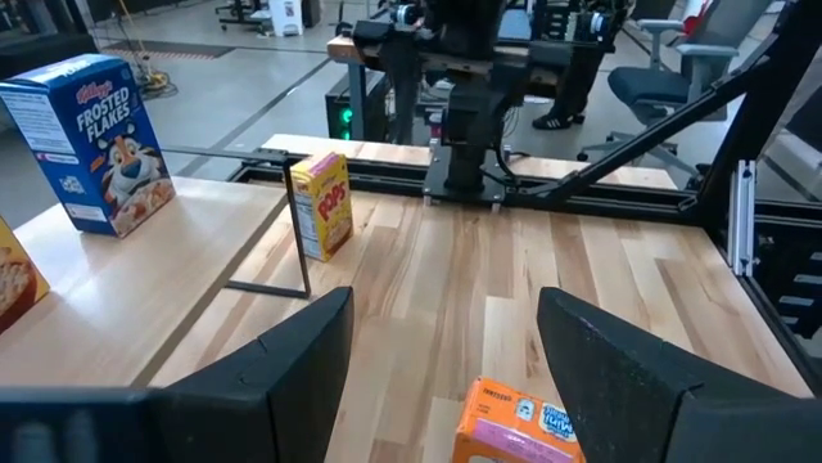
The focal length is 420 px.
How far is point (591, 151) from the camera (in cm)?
275.1
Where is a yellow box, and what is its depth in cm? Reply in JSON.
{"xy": [23, 287], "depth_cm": 26.7}
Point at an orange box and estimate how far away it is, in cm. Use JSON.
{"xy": [515, 430], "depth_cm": 23.7}
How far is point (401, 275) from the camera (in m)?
0.526
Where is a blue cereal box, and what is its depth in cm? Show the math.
Pixel: (75, 107)
Edge pixels: (58, 63), (123, 236)
Span in pixels = sqrt((123 - 58)**2 + (236 - 63)**2) = 185 px
Physical span ~ 13.0 cm
Distance = focal length * physical span / span in pixels = 420 * 13.0 / 185 = 29.5 cm
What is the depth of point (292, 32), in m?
5.361
